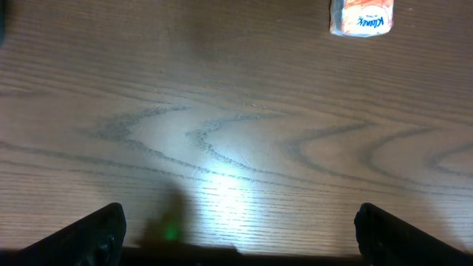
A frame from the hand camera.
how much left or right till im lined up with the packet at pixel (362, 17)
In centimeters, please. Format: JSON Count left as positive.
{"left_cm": -11.9}

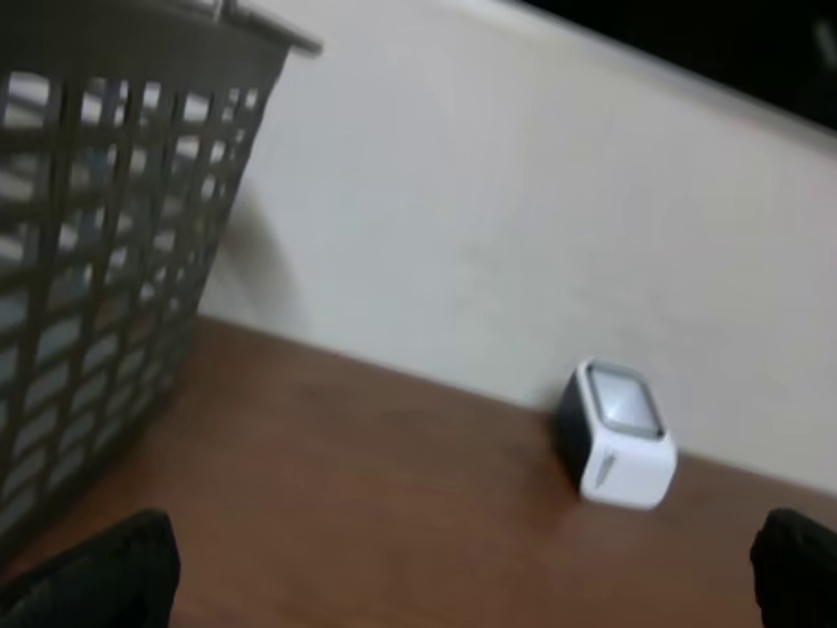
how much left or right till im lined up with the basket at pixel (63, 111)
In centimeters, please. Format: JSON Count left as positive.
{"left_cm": 11.8}

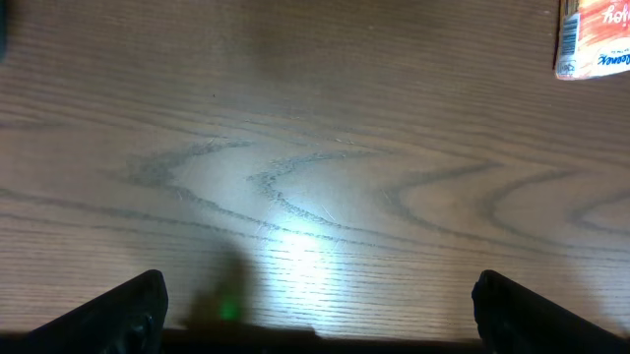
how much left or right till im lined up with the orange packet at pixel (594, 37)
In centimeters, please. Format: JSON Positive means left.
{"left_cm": -21.0}

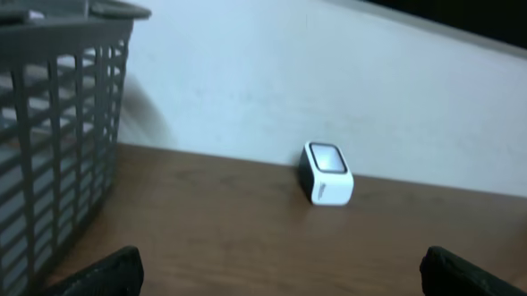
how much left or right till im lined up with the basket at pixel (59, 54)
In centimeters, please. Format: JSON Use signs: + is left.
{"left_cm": 16.4}

